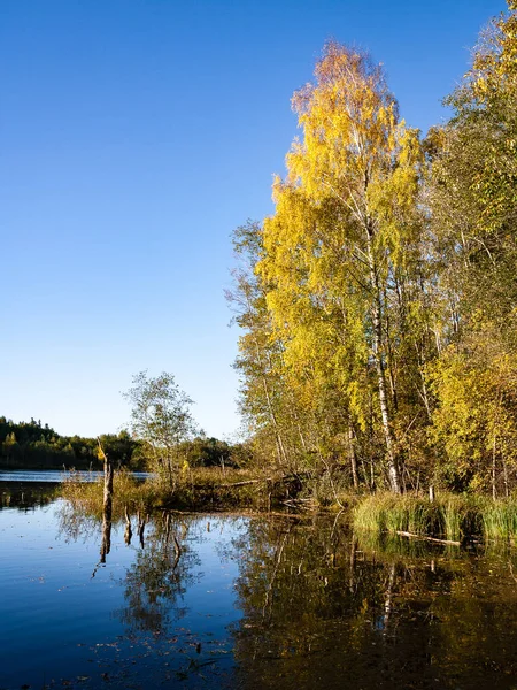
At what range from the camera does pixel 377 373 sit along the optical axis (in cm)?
2133

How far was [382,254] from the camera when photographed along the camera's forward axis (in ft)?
70.6

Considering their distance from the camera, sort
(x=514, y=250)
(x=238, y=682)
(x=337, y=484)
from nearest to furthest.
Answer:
(x=238, y=682) → (x=514, y=250) → (x=337, y=484)

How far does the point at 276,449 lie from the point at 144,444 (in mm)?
6859

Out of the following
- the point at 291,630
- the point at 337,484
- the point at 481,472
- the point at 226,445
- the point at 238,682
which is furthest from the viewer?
the point at 226,445

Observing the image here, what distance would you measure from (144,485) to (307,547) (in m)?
13.3

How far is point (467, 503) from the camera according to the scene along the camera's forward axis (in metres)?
18.3

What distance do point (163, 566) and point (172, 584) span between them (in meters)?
1.86

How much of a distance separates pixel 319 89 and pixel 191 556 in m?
18.4

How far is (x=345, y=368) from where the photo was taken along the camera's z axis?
70.3ft

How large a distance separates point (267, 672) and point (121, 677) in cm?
176

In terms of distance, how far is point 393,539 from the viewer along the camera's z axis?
17062mm

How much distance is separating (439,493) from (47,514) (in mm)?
17128

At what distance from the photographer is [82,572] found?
12.8 m

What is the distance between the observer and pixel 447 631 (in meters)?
8.26

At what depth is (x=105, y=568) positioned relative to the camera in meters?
13.0

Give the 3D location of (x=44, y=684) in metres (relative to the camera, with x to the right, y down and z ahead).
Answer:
(-2.51, 3.97, 6.50)

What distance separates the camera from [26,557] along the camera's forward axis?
47.9 ft

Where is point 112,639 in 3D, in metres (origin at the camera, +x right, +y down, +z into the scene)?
(-2.14, 4.31, 8.12)

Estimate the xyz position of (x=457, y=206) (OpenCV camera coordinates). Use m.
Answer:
(7.22, -5.02, 20.11)

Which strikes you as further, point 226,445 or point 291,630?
point 226,445

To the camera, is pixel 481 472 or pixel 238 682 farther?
pixel 481 472

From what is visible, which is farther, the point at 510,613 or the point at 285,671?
the point at 510,613
